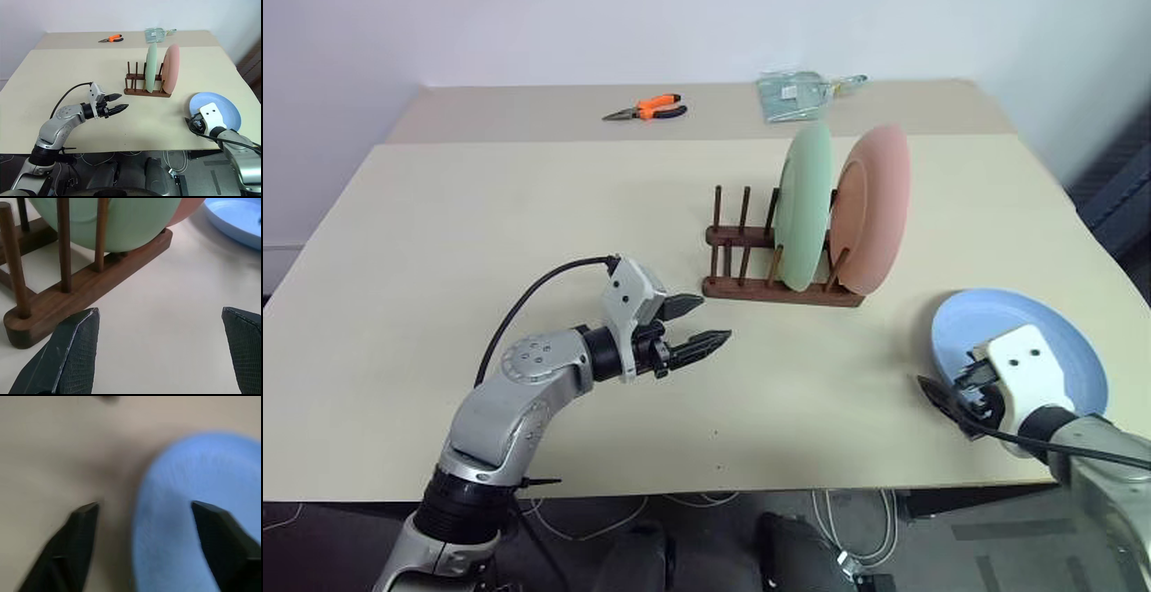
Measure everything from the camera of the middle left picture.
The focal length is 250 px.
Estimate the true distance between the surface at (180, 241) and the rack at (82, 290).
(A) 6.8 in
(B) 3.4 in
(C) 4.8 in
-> A
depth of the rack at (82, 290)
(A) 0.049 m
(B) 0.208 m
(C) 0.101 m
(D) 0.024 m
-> B
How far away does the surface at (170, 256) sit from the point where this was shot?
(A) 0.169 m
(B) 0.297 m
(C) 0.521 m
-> B
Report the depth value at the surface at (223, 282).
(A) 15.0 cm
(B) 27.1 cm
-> B
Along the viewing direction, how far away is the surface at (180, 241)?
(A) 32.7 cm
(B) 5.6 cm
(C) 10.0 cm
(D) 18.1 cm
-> A
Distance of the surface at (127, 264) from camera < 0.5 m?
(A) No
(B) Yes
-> B
